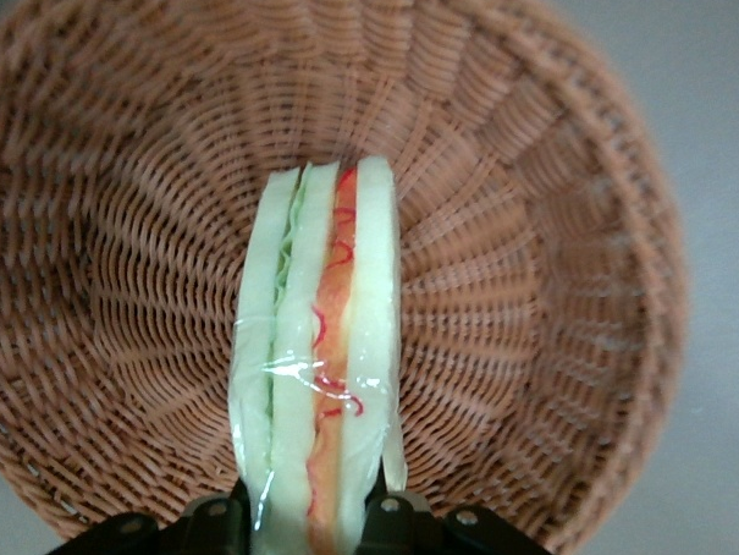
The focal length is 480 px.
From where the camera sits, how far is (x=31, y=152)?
0.622ft

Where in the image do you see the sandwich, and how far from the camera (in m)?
(316, 374), 0.129 m

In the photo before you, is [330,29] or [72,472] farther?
[72,472]

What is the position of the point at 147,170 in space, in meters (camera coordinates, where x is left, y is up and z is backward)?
(0.097, 0.047, -0.210)

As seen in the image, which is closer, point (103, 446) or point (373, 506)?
point (373, 506)

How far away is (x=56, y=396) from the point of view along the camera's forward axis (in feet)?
0.732

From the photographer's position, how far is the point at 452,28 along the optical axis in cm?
15.6

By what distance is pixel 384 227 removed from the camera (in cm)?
14.4

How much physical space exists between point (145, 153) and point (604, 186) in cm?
18.5

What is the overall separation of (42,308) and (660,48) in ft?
0.954

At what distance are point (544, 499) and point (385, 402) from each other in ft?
0.376

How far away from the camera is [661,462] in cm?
24.0

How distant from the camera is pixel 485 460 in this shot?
22.7 centimetres

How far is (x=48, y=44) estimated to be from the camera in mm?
165

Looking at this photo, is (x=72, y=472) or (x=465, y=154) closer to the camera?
(x=465, y=154)

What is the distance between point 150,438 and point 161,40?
7.33 inches

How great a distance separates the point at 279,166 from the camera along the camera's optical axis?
0.669 feet

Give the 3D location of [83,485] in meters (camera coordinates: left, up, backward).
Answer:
(0.134, -0.097, -0.222)
